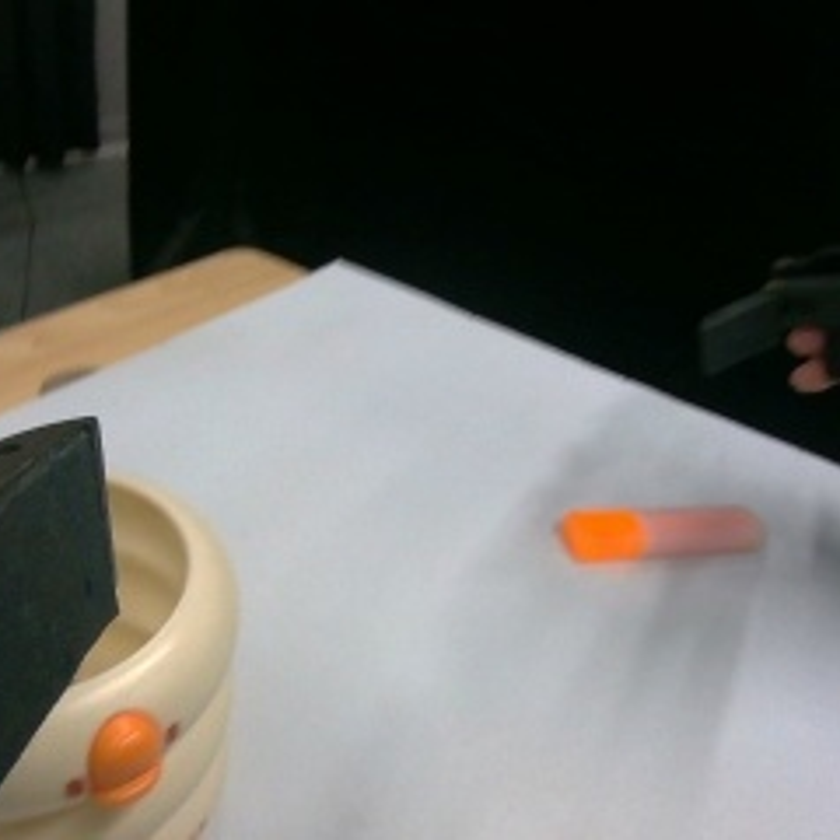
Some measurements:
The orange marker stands 1.7 centimetres high.
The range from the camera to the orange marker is 37.9 centimetres.
